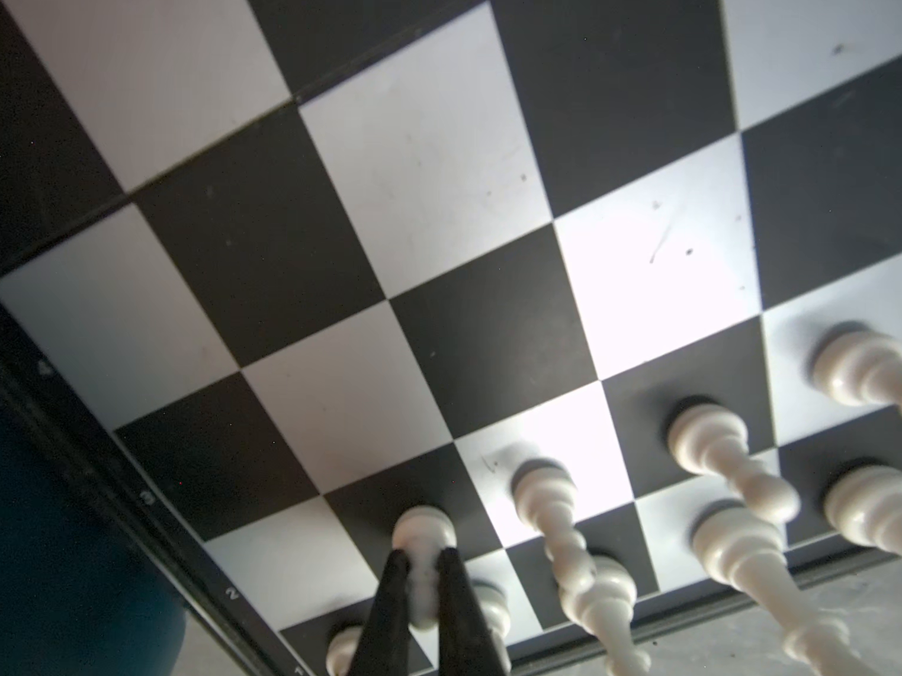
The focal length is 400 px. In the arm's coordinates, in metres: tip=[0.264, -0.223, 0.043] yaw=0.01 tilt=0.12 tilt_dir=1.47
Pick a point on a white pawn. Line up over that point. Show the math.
White pawn: at (422, 528)
Spot straight below the gripper: (421, 574)
Gap right in the image ≈ 0.000 m
Gap up in the image ≈ 0.009 m
Image right, in the arm's axes = (cos(yaw), sin(yaw)) = (cos(0.01), sin(0.01)) = (1.000, 0.010)
Image up, in the arm's axes = (-sin(yaw), cos(yaw)) = (-0.010, 1.000)
Move = gap right · image right + gap up · image up = 0.000 · (1.000, 0.010) + 0.009 · (-0.010, 1.000) = (0.000, 0.009) m
Target = tip + move = (0.264, -0.223) + (0.000, 0.009) = (0.264, -0.214) m
Distance to move = √(0.000² + 0.009²) = 0.009 m
Lined up before moving (within 0.02 m)? 0.009 < 0.02, so yes
